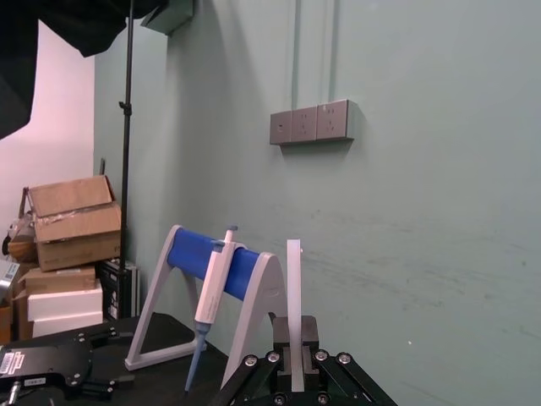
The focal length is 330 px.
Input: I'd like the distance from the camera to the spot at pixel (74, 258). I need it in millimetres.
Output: 1684 millimetres or so.
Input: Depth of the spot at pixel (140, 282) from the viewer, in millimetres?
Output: I'd estimate 1728 millimetres.
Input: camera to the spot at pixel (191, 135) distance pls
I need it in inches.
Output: About 52 inches.
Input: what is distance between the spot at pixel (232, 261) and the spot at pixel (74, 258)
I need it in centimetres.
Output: Close to 153 centimetres.
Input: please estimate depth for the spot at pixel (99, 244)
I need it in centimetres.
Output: Somewhere near 173 centimetres.
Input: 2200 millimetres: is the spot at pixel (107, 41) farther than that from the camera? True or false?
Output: False.
